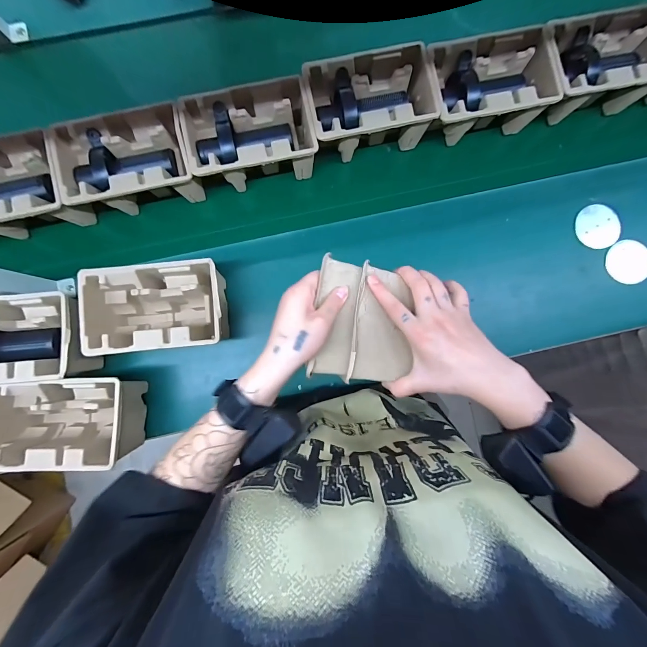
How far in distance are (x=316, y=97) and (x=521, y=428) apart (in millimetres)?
644

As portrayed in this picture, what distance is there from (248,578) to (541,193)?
769 millimetres

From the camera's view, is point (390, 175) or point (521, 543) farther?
point (390, 175)

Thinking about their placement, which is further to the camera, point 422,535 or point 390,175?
point 390,175

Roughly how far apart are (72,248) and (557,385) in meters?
1.222

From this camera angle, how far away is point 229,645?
0.146 metres

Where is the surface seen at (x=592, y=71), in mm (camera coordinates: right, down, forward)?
(490, -458, 558)

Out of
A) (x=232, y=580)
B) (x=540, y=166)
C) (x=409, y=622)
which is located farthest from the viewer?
(x=540, y=166)

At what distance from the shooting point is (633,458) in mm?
691

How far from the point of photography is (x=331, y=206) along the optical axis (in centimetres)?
70.7

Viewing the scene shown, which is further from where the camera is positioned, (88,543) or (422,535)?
(88,543)

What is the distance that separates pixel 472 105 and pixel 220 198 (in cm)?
51.8

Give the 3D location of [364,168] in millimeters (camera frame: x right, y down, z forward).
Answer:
(91, -342, 674)

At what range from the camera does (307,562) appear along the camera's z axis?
0.180m

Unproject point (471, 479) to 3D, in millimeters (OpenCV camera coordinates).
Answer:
(109, 115, 225)

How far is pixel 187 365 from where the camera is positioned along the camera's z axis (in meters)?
0.612

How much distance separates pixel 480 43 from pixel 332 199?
1.240 feet

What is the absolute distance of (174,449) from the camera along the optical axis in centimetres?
31.3

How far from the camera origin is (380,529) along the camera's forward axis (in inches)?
7.59

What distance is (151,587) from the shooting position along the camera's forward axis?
8.00 inches

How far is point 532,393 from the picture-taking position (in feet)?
0.961

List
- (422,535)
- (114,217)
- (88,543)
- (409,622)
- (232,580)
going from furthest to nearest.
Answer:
(114,217) > (88,543) > (422,535) > (232,580) > (409,622)

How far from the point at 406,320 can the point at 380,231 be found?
0.394 metres
